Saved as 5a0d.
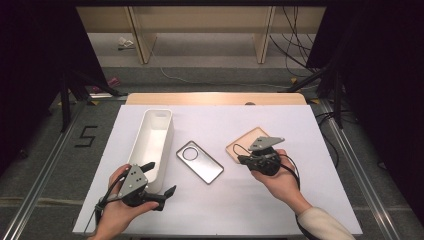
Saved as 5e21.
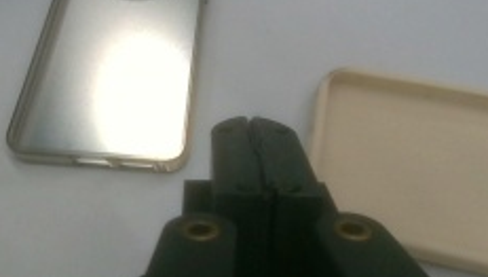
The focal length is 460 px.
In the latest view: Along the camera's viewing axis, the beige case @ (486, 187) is 198 mm out.
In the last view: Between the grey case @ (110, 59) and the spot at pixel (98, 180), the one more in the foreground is the spot at pixel (98, 180).
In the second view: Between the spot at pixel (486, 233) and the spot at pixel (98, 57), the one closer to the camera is the spot at pixel (486, 233).
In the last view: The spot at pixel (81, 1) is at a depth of 239 mm.
